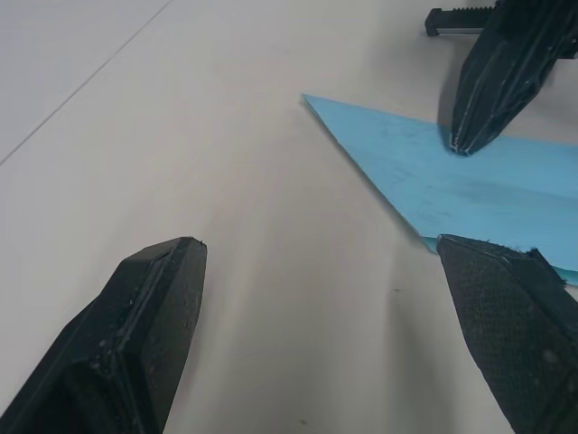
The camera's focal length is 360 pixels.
Measure how far the surface at (292, 259) and the surface at (414, 402) are from each other. Use cm.
=> 6.3 centimeters.
How far off is the surface at (564, 382) from whoever took this picture (cm)?
=> 5.7 centimeters.
Tell me the distance between the surface at (564, 382) and the surface at (480, 278). Use cm.
=> 2.6 centimeters.
Can you tell how much farther the camera is from the surface at (292, 259) than from the surface at (531, 325) (cm)?
=> 7.7 centimeters.
Quick sanity check: the surface at (414, 402) more than 6 centimeters out from the camera?
=> Yes.
What distance is there between the surface at (255, 344) and the surface at (531, 325) (cm)?
=> 8.4 centimeters.
Need depth of the surface at (248, 300) from the camera. Use cm.
=> 13.0 centimeters.
